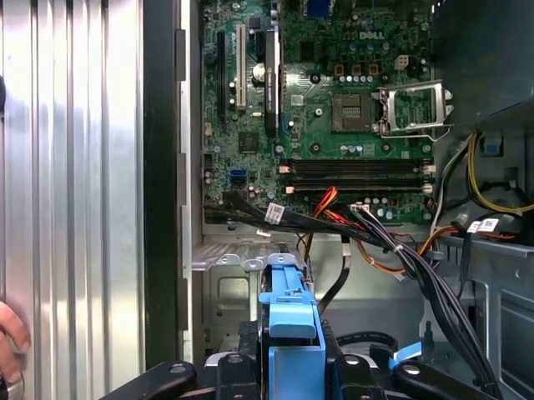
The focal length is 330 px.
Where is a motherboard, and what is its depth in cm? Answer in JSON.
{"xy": [334, 124], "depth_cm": 35.1}
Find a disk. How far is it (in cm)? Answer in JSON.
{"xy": [290, 307], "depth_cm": 13.0}
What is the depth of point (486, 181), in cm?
35.9
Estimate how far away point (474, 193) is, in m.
0.325
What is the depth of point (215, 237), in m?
0.365
